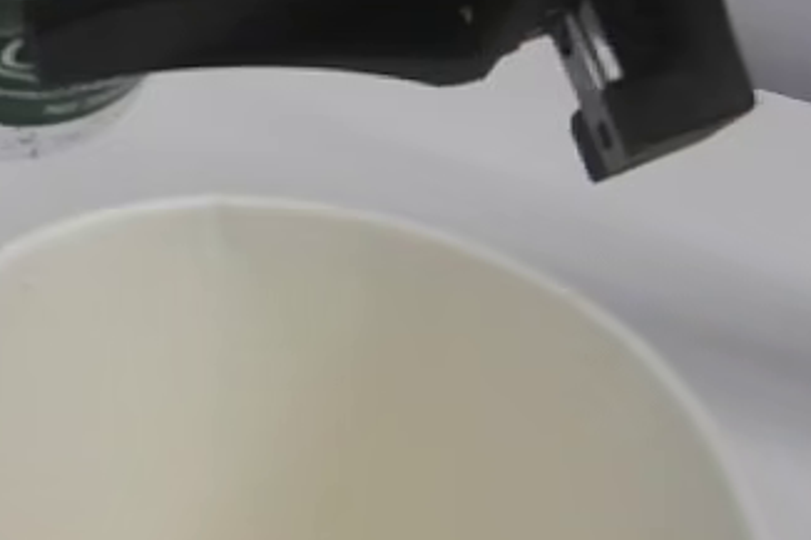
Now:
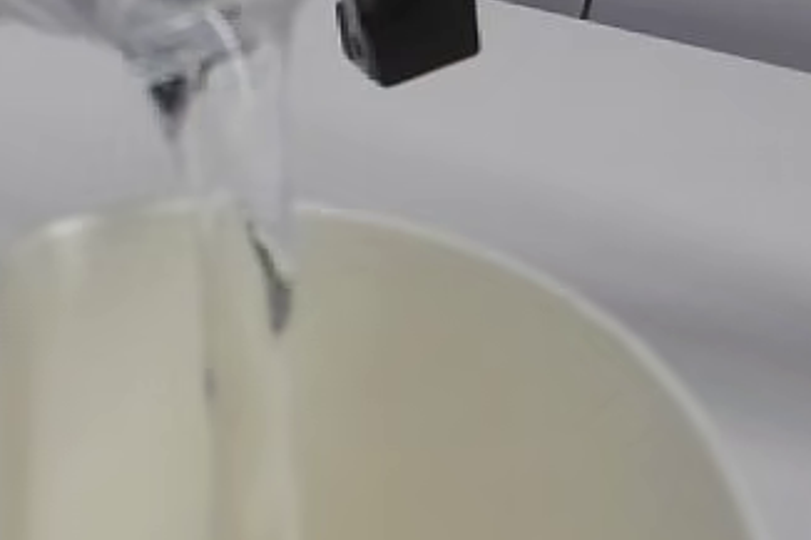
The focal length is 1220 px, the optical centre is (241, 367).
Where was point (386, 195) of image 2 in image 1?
[448, 212]
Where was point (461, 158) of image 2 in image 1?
[521, 181]
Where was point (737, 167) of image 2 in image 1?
[794, 205]
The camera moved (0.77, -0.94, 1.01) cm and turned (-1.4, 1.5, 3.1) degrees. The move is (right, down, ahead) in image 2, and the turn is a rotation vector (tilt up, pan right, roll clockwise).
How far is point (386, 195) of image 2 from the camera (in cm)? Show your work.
Same point in image 1: (448, 212)
Lens distortion: small
With the camera's turn undone = (448, 212) rotated by (1.4, -1.5, -3.1) degrees = (406, 172)
Disparity in y = 172 − 195 = -23 px
Pixels from centre = 172 − 367 = -195 px
Depth = (focal length × move down − pixels from centre × move ahead) ÷ disparity = (1220 × (-0.94) − (-195) × 1.01) ÷ (-23) = (-1146.8 − (-196.95)) ÷ (-23) = -949.85 ÷ (-23) = 41.3 cm
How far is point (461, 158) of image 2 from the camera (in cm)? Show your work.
Same point in image 1: (521, 181)
Lens distortion: small
With the camera's turn undone = (521, 181) rotated by (1.4, -1.5, -3.1) degrees = (477, 137)
Disparity in y = 137 − 158 = -21 px
Pixels from centre = 137 − 367 = -230 px
Depth = (focal length × move down − pixels from centre × move ahead) ÷ disparity = (1220 × (-0.94) − (-230) × 1.01) ÷ (-21) = (-1146.8 − (-232.3)) ÷ (-21) = -914.5 ÷ (-21) = 43.5 cm
